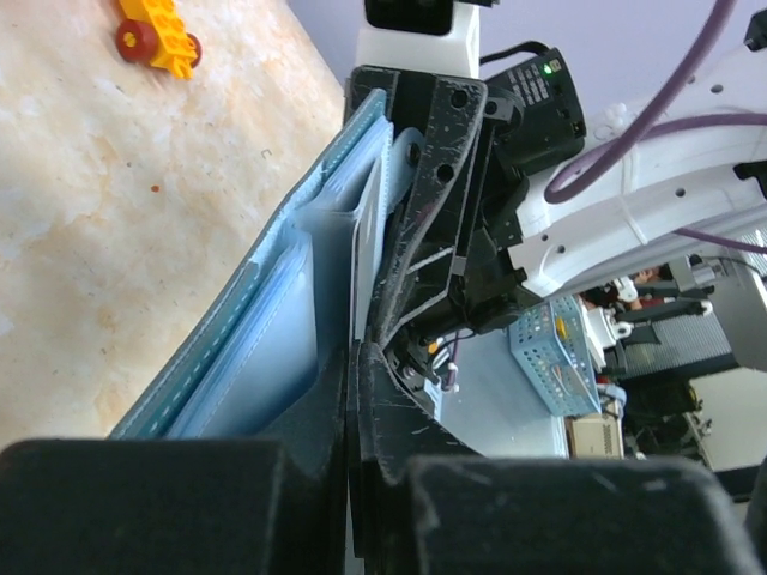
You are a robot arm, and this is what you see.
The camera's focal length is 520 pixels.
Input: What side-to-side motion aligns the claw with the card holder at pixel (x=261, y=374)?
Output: left by 1.9 cm
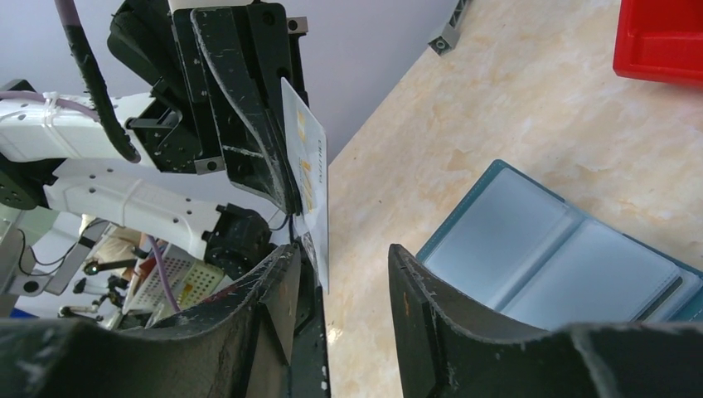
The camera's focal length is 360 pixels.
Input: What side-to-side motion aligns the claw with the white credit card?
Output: left by 1.4 cm
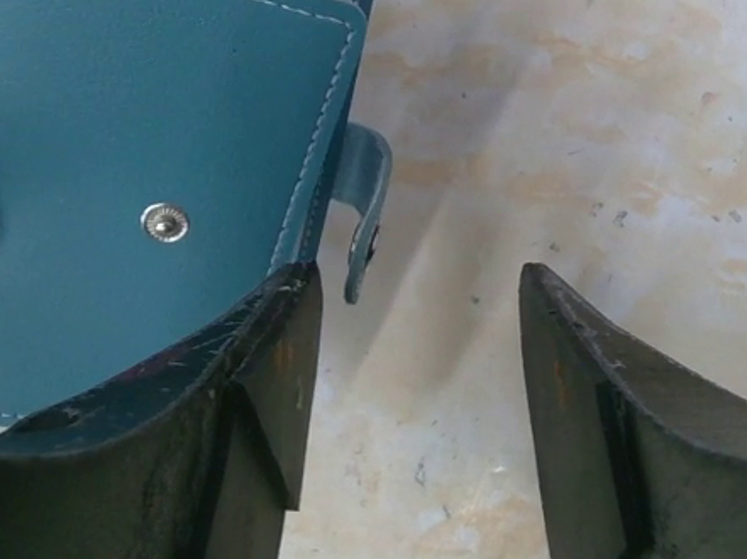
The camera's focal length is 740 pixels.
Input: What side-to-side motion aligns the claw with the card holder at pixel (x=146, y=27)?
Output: left by 4.4 cm
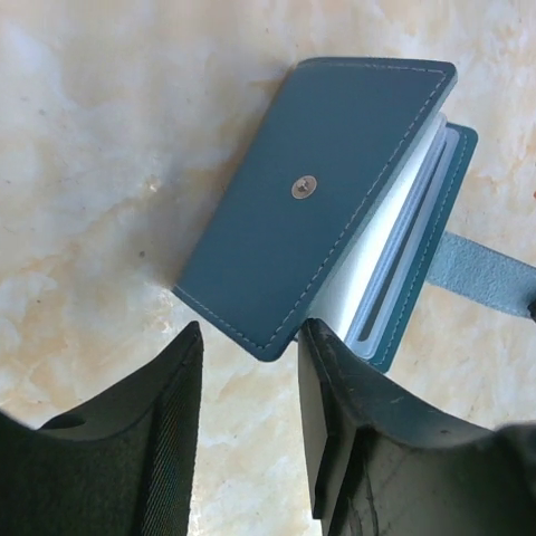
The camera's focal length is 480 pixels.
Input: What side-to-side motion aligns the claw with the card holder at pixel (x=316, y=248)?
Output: right by 1.8 cm
